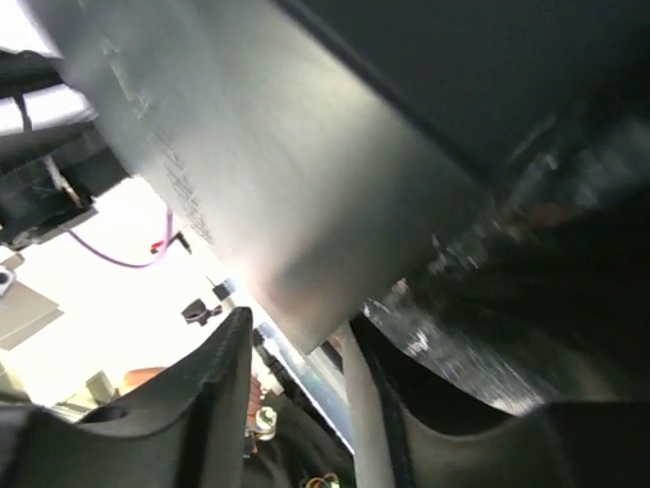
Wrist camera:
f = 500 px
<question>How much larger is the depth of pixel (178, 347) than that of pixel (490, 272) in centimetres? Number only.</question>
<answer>294.7</answer>
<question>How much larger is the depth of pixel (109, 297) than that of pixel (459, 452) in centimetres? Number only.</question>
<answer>258.8</answer>
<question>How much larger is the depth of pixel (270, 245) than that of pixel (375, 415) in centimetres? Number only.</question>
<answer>2.2</answer>
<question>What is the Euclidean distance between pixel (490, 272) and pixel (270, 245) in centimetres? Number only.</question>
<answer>5.1</answer>
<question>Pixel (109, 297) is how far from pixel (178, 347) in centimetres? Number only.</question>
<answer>58.8</answer>
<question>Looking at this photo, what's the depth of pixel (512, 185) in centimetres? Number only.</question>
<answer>6.7</answer>
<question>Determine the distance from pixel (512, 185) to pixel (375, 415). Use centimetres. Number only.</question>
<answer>5.2</answer>
